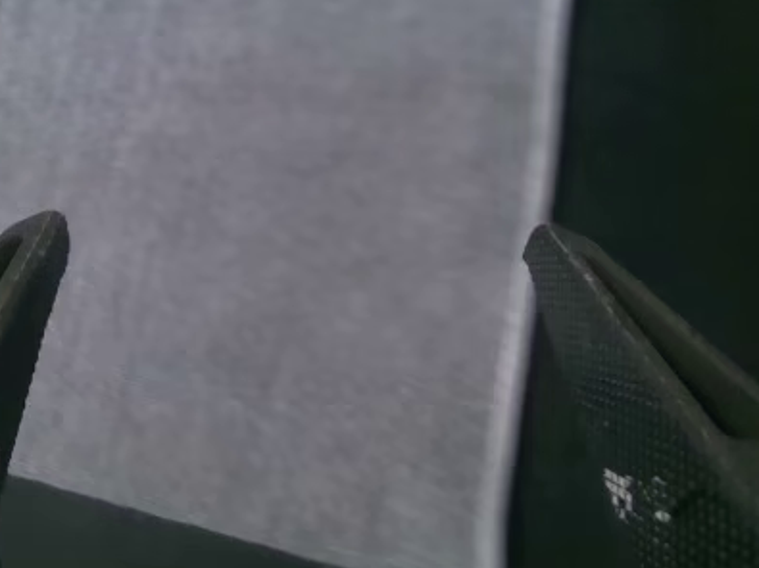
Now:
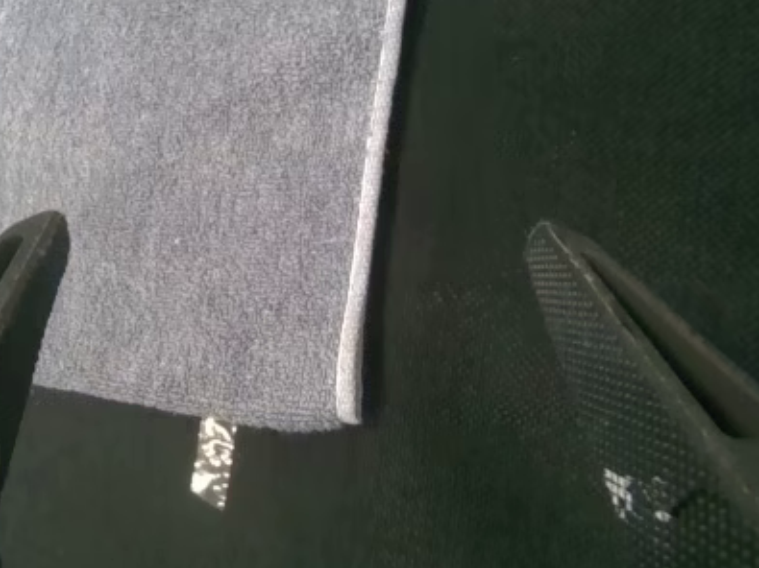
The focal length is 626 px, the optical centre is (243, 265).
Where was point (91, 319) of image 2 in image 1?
[214, 455]
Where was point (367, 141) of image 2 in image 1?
[510, 313]
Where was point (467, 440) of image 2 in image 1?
out of view
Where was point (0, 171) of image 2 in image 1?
[118, 296]
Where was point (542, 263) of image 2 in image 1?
on the gripper
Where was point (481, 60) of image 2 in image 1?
[622, 249]
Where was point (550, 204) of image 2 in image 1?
hidden
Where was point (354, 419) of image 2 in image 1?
out of view
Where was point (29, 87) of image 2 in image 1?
[152, 217]
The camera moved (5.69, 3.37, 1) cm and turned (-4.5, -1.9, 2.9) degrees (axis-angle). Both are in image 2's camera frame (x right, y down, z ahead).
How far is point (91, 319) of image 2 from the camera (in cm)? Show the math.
Same point in image 1: (214, 455)
Lens distortion: small
Corrected for the turn = (214, 455) rotated by (4.5, 1.9, -2.9) degrees = (243, 403)
Parallax in x = 243 − 91 = 152 px
Pixels from centre = 243 − 243 = 0 px
Depth = (focal length × move right − pixels from centre × move ahead) / parallax = (626 × 5.69 − 0 × 1) / 152 = (3561.94 − 0) / 152 = 3561.94 / 152 = 23.4 cm
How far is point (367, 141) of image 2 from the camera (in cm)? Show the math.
Same point in image 1: (510, 313)
Lens distortion: small
Corrected for the turn = (510, 313) rotated by (4.5, 1.9, -2.9) degrees = (535, 250)
Parallax in x = 535 − 367 = 168 px
Pixels from centre = 535 − 243 = 292 px
Depth = (focal length × move right − pixels from centre × move ahead) / parallax = (626 × 5.69 − 292 × 1) / 168 = (3561.94 − 292) / 168 = 3269.94 / 168 = 19.5 cm
